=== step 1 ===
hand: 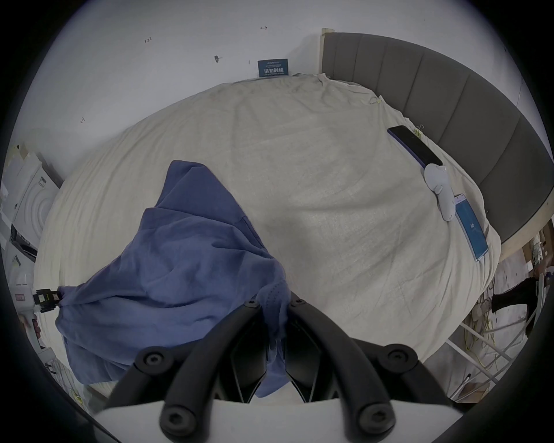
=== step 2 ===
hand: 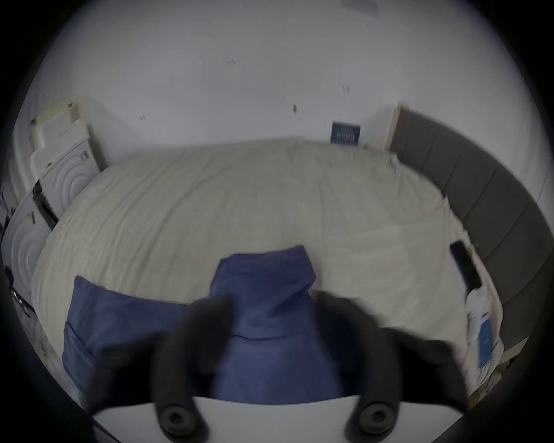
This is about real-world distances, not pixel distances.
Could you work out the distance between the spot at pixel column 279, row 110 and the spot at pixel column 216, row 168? Around 0.500 m.
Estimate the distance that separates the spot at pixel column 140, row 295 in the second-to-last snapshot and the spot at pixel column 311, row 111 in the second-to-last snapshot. Around 0.524 m.
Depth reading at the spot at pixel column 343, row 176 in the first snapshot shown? Around 0.252 m.
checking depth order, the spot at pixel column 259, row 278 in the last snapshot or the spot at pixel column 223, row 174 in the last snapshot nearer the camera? The spot at pixel column 259, row 278 in the last snapshot.
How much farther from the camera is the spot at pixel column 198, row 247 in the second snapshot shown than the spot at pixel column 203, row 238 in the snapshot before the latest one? 0.140 m.
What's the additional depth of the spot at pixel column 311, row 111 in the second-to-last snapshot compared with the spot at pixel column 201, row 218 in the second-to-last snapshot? Around 0.178 m.
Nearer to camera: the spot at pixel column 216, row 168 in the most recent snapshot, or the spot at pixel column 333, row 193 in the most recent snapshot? The spot at pixel column 333, row 193 in the most recent snapshot.
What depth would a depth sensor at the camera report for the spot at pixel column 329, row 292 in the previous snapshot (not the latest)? Around 0.173 m.
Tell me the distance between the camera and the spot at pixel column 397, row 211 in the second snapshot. Around 0.387 m.
